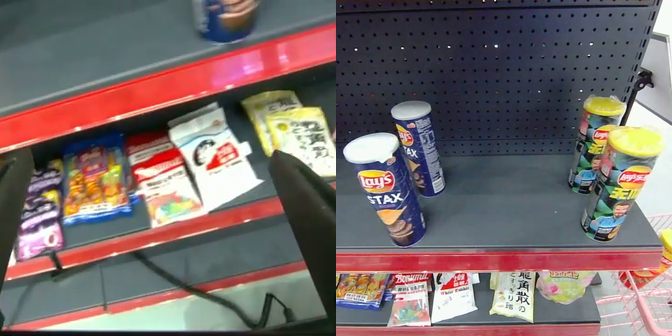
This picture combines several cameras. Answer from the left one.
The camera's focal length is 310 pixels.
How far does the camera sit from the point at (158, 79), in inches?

The camera is separated from the point at (158, 79) by 13.2 in.

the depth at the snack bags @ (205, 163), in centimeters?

The z-distance from the camera to the snack bags @ (205, 163) is 69.2 cm.

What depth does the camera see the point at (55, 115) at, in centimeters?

Measured from the camera, the point at (55, 115) is 33.3 cm away.

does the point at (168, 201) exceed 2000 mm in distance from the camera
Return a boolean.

False

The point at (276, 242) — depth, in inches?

The distance from the camera to the point at (276, 242) is 40.1 in.

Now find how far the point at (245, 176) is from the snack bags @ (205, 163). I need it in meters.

The vector from the snack bags @ (205, 163) to the point at (245, 176) has a length of 0.088 m.

